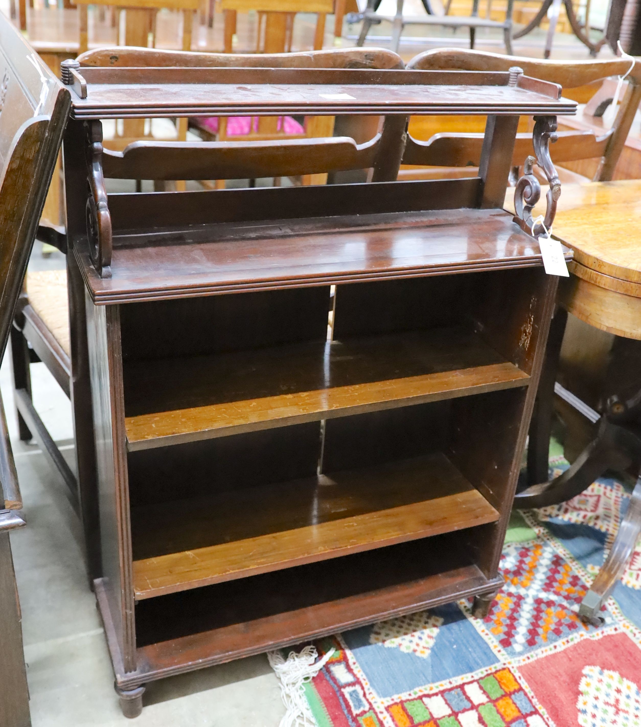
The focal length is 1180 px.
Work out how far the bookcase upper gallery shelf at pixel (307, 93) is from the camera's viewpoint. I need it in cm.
177.2 cm
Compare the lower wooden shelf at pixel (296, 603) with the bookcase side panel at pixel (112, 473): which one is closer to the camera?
the bookcase side panel
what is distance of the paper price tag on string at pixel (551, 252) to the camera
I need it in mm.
1874 mm
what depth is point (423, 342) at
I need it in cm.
209.3 cm
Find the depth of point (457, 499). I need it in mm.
2151 mm
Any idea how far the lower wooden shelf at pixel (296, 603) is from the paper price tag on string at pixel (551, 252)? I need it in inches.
29.8 in
